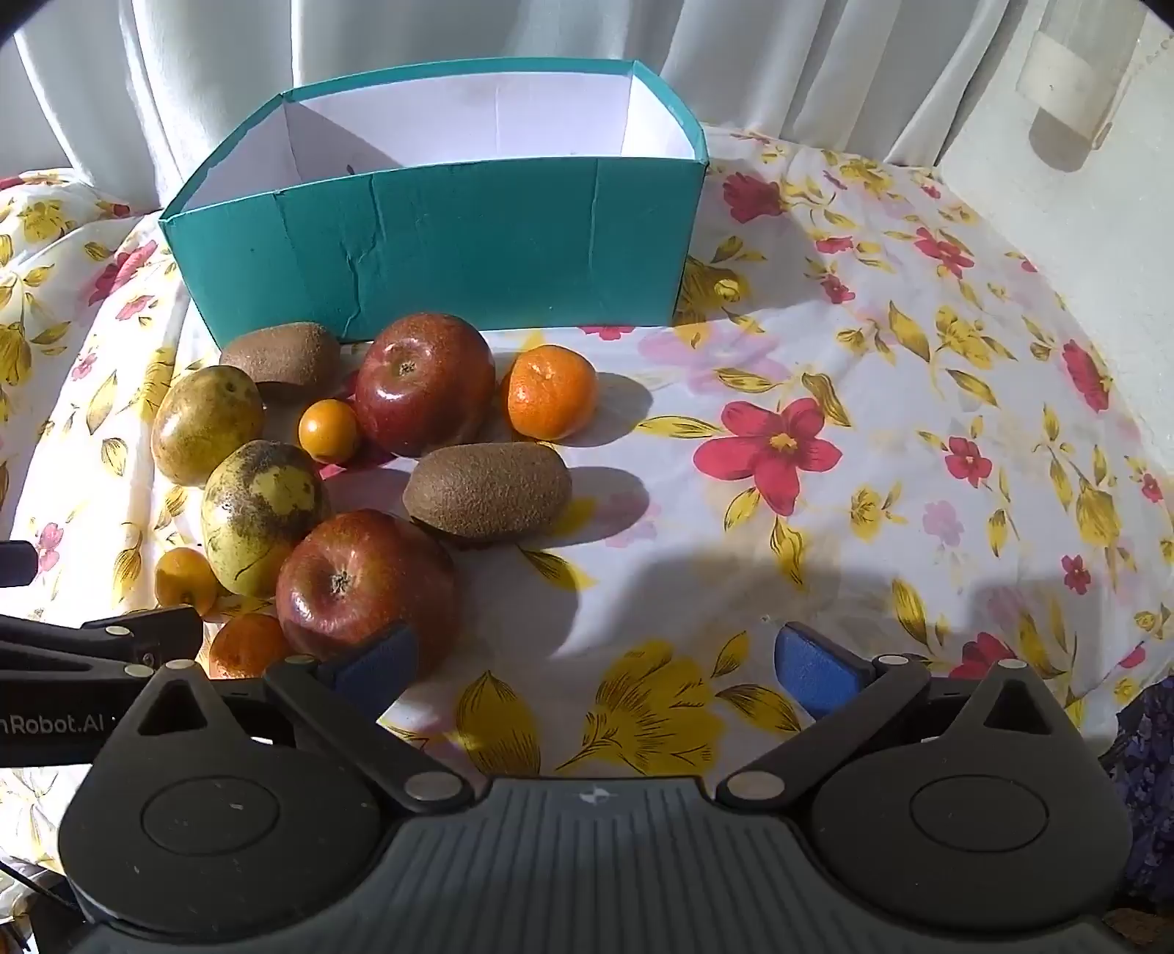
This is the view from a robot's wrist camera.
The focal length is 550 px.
How long is the kiwi at (x=470, y=492), measured along its longest visible side?
A: 0.6 inches
B: 5.6 inches
C: 1.2 inches
D: 2.6 inches
D
How wide is the kiwi at (x=470, y=492), for grasping purposes?
A: 1.5 inches
B: 0.9 inches
A
Please report the distance between the lens and the kiwi at (x=470, y=492).
A: 8.0 inches
B: 12.1 inches
A
How far off is the tiny orange fruit at (x=552, y=385) from whoever took this picture?
A: 17.8 inches
B: 5.0 inches
C: 9.5 inches
D: 2.7 inches
C
